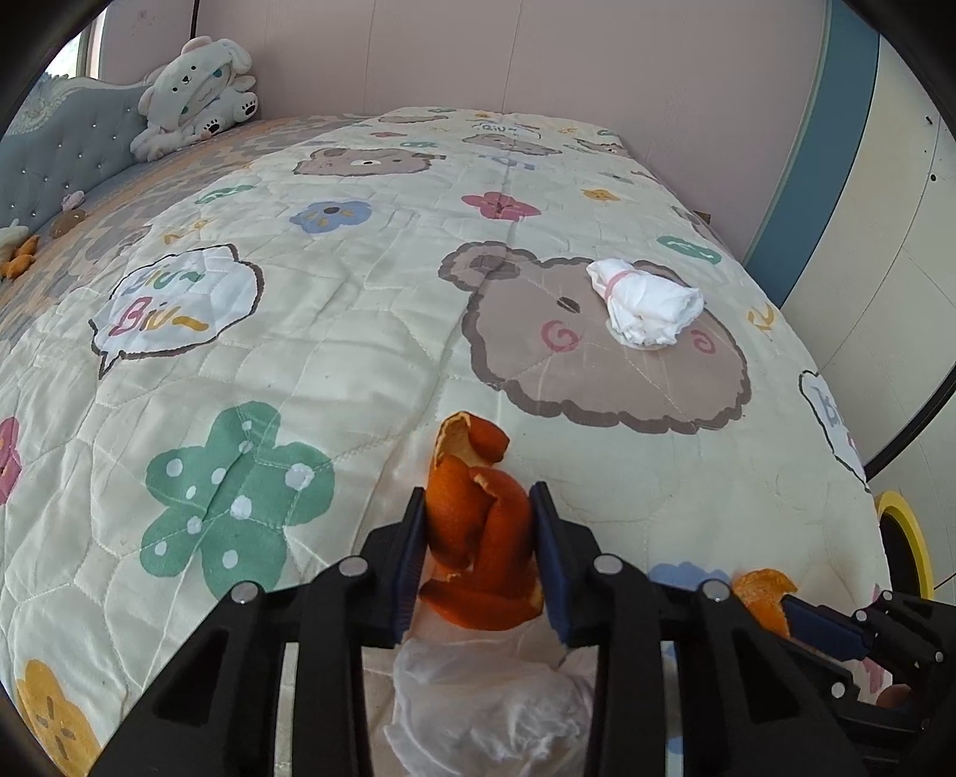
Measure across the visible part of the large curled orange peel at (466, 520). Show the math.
True size ≈ 3.1 cm
Edge pixels: (427, 518), (532, 524)
Size in pixels = √((532 - 427)² + (524 - 518)²) = 105 px
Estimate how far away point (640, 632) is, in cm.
5.5
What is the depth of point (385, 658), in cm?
9.5
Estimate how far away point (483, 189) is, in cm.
39.0
